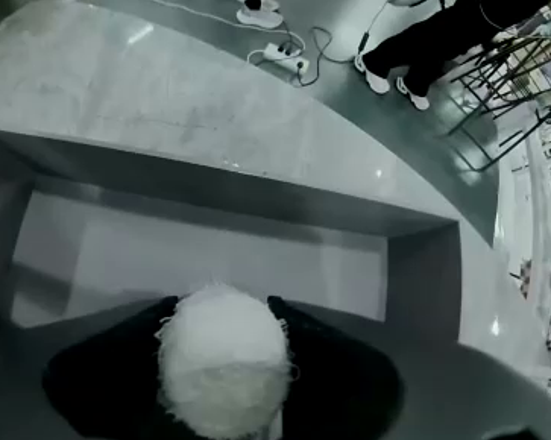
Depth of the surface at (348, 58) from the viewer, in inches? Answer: 48.4 in
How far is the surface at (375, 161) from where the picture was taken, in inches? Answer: 6.7 in
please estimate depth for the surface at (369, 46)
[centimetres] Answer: 133.2 cm
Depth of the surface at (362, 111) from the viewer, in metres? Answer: 1.175 m
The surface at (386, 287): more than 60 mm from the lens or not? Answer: yes
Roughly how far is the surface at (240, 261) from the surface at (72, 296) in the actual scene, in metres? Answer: 0.093 m
